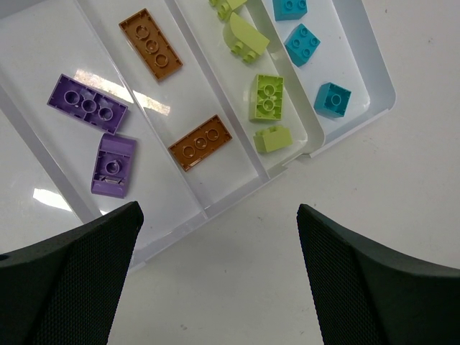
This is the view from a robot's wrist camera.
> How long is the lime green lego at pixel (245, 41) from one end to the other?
4.7cm
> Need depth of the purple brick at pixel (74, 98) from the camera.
26.2cm
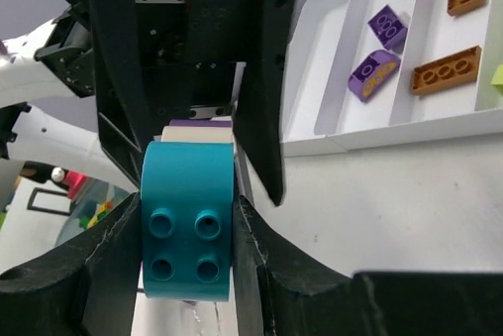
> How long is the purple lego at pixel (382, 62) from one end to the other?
5.9cm
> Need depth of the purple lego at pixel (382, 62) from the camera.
44.7cm
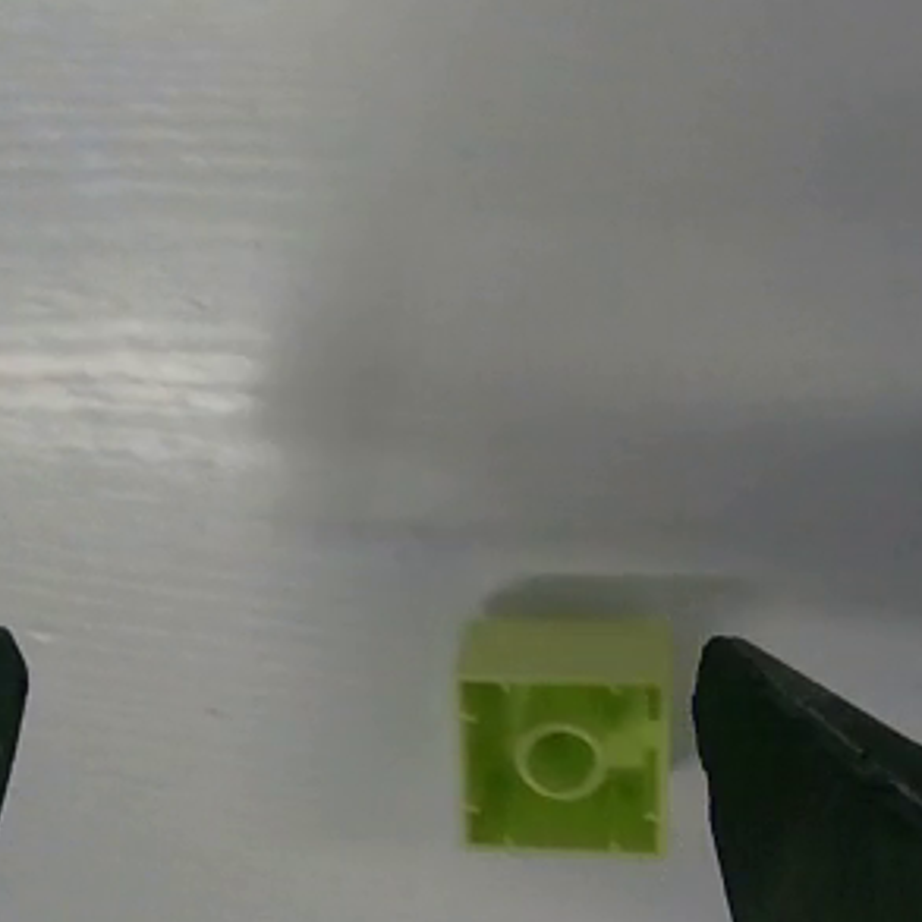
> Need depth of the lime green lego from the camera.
18.1cm
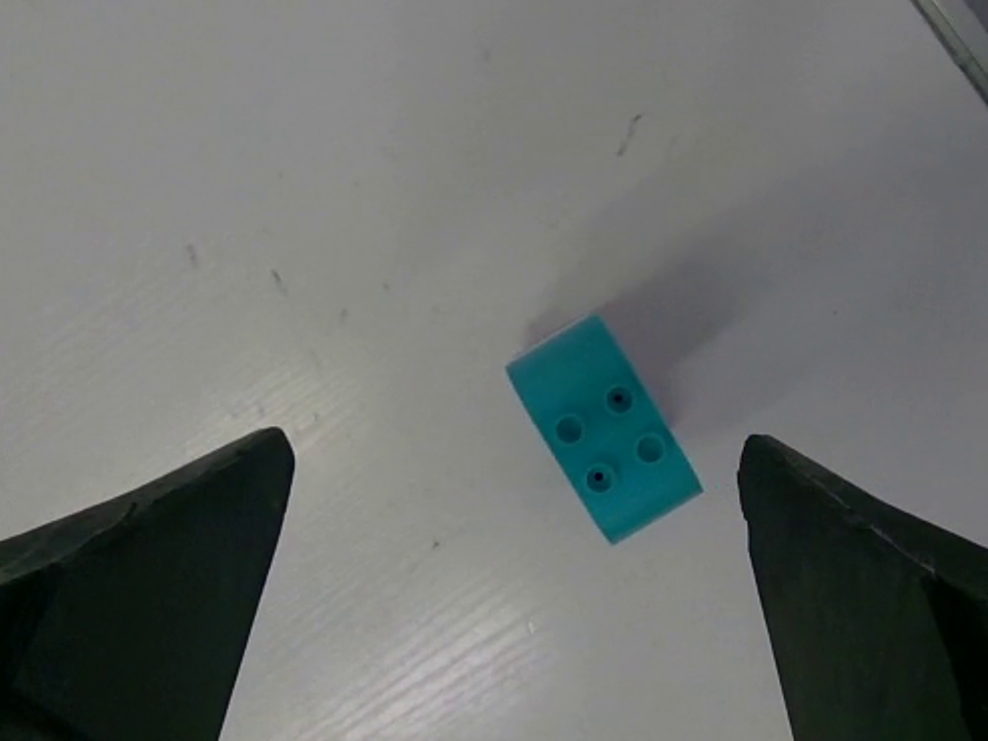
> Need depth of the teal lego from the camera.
22.2cm
